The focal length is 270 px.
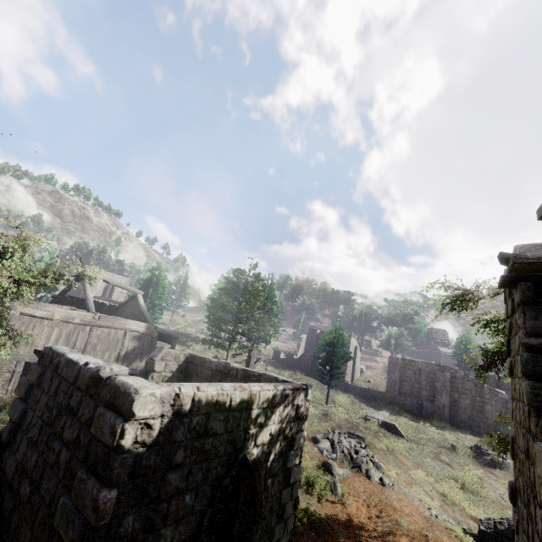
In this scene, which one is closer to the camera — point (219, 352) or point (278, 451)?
point (278, 451)

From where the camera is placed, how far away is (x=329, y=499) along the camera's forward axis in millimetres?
11219

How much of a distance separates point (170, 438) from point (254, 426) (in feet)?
7.62

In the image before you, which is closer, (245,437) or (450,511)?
(245,437)

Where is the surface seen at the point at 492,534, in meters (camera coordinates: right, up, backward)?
(9.51, -11.32, -11.63)

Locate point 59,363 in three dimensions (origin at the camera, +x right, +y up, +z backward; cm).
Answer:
(-436, -191, -559)

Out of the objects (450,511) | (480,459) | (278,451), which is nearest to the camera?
(278,451)

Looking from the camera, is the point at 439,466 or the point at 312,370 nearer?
the point at 439,466

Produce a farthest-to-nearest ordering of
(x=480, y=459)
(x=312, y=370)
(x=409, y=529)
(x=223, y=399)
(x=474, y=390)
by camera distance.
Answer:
(x=312, y=370) > (x=474, y=390) > (x=480, y=459) > (x=409, y=529) > (x=223, y=399)

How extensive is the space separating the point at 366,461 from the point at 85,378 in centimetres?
1582

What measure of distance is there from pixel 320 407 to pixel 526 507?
2114 centimetres

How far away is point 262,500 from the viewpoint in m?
6.32

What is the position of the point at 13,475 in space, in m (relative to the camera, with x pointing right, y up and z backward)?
(-4.91, -3.89, -5.16)

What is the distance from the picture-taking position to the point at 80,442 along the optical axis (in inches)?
169

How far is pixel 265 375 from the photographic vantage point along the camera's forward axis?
9.11 meters

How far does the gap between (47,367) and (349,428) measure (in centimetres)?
2069

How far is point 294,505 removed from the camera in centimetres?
763

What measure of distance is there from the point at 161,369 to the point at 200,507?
6.13 m

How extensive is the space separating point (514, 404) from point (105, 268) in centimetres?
8888

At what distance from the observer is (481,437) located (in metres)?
26.2

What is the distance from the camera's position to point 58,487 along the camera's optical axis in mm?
4246

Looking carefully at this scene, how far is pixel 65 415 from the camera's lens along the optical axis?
15.8 ft

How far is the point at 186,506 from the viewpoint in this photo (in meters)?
4.71
